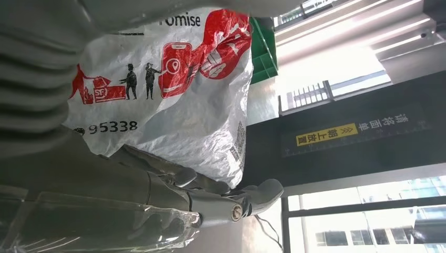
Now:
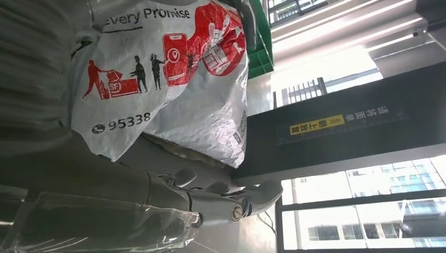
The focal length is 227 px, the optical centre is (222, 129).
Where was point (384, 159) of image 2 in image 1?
[405, 175]
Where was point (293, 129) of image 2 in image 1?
[300, 139]
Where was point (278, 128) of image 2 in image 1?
[283, 138]
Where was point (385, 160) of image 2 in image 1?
[406, 175]
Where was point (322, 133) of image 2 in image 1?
[332, 144]
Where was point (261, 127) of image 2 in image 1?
[265, 136]
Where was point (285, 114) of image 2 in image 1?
[291, 122]
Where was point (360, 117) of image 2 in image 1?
[375, 126]
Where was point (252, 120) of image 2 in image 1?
[253, 130]
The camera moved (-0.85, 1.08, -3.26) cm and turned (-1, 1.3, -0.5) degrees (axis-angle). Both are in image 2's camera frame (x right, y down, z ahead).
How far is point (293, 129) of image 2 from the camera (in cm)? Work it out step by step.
In image 1: (300, 139)
Lens distortion: small
Corrected for the turn = (300, 139) rotated by (1, -1.3, 0.5) degrees = (294, 136)
Shift in y = 136 - 129 = 7 px, too small to triangulate
Depth ≈ 38.8 cm
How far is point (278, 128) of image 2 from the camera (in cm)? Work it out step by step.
In image 1: (283, 138)
Lens distortion: small
Corrected for the turn = (283, 138) rotated by (1, -1.3, 0.5) degrees = (277, 134)
Shift in y = 134 - 128 = 6 px, too small to triangulate
Depth ≈ 40.5 cm
